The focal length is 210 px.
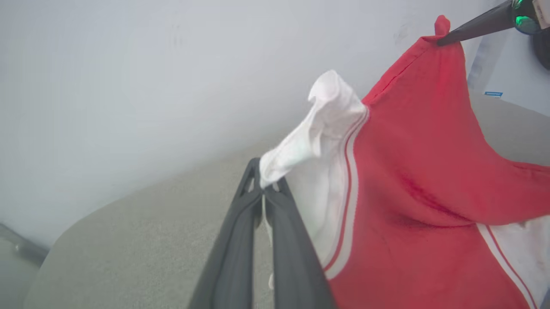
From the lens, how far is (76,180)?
0.563 metres

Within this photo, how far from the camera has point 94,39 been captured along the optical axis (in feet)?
1.409

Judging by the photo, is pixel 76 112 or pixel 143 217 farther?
pixel 76 112

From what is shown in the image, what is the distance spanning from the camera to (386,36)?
69.7cm

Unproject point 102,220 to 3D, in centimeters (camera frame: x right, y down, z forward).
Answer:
(-35.9, 15.8, 42.4)

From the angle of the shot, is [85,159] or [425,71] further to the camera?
[85,159]

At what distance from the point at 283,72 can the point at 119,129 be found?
472 mm

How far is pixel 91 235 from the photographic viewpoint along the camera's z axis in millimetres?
397

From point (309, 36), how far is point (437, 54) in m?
0.386

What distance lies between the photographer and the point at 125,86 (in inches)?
19.55

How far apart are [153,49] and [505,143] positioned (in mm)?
757

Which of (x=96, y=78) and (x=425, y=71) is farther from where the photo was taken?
(x=96, y=78)

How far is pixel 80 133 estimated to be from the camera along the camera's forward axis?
0.509m

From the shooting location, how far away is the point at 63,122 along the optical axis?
0.483 metres

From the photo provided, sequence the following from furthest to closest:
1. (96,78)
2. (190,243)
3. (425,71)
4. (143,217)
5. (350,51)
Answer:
(350,51), (96,78), (143,217), (190,243), (425,71)

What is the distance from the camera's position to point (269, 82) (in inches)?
24.64

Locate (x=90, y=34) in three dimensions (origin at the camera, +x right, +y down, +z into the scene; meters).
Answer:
(-0.385, -0.232, 0.422)

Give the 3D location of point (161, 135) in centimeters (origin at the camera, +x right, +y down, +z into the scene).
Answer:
(-31.7, -2.9, 58.7)

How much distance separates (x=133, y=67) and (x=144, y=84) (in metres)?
0.042

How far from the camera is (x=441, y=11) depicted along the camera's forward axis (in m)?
0.726

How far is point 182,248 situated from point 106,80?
423 millimetres

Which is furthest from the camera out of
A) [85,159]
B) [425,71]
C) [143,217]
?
[85,159]

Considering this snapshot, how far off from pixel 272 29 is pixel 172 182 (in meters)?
0.458
